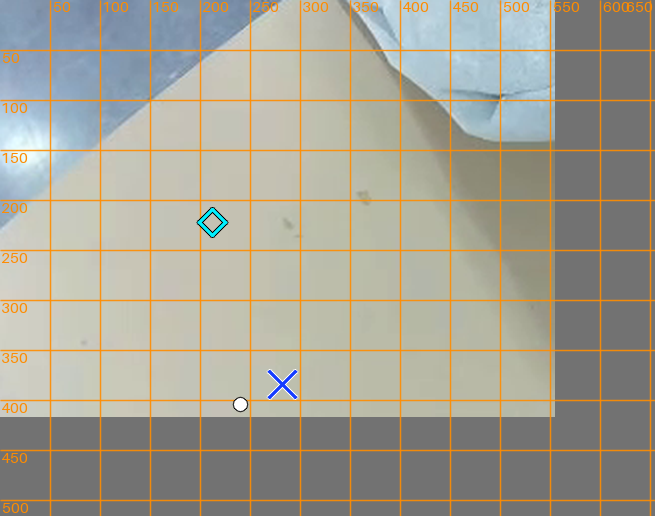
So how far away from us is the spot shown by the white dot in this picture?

49.0 cm.

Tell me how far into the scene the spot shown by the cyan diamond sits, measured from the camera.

54.0 cm.

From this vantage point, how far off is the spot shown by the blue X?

48.3 cm.

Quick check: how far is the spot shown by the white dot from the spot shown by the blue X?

3.4 cm.

